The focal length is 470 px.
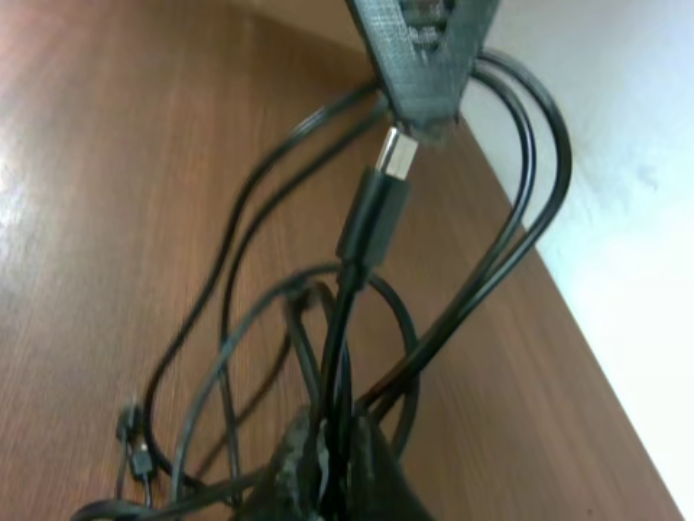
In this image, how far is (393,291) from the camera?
0.48 m

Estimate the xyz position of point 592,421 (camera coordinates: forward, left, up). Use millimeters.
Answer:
(497, -260, -171)

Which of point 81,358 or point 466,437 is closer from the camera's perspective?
point 81,358

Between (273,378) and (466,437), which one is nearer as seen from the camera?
(273,378)

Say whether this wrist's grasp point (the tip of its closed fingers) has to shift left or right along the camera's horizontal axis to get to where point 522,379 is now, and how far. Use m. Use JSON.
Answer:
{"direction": "right", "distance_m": 0.186}

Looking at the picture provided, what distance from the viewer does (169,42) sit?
0.64 m

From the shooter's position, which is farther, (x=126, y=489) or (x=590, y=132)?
(x=590, y=132)

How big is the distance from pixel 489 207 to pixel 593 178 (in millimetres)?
146

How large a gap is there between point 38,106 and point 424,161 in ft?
1.64

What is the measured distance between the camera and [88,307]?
34.6 centimetres

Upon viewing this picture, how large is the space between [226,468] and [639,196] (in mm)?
547

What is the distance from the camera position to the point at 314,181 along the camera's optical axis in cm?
56.9

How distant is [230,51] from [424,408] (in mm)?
576

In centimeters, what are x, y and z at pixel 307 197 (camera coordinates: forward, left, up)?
(54.4, 4.6, 7.3)

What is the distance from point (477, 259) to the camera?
23.96 inches

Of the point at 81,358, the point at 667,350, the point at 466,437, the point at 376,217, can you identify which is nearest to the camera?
the point at 376,217

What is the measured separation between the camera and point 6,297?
12.82 inches

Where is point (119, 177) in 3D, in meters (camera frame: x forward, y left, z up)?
(0.443, 0.217, 0.079)

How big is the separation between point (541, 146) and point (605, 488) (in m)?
0.47

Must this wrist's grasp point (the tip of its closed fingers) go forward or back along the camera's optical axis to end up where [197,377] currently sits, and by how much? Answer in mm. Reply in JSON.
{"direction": "forward", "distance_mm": 252}

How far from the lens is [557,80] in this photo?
0.72 m

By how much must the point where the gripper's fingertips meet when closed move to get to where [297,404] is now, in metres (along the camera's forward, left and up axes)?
(0.271, 0.038, -0.077)

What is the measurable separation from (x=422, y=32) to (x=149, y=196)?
39.0 cm

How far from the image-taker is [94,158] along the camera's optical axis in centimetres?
44.5

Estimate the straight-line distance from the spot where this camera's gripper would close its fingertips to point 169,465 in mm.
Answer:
249

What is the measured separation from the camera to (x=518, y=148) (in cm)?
76.7

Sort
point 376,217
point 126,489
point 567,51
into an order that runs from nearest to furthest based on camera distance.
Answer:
point 376,217 < point 126,489 < point 567,51
